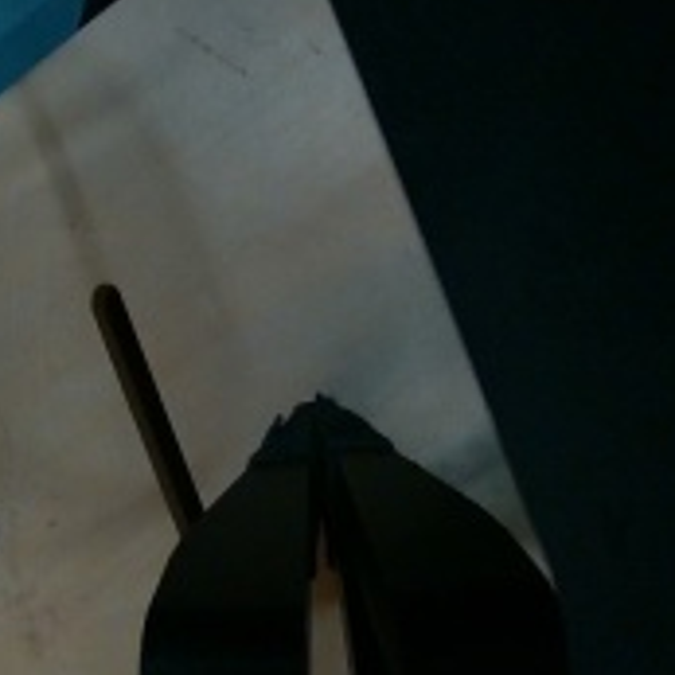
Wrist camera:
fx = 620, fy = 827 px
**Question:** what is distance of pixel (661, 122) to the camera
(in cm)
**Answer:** Maybe 25cm.

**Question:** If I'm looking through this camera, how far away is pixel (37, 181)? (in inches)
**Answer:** I'd say 6in.

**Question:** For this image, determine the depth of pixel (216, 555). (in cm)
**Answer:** It's about 8cm away.

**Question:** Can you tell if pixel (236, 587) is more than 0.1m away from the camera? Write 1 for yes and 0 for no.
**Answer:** 0

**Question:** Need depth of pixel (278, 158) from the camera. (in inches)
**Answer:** Roughly 6in.

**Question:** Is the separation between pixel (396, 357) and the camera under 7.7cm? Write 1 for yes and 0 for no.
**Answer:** 0

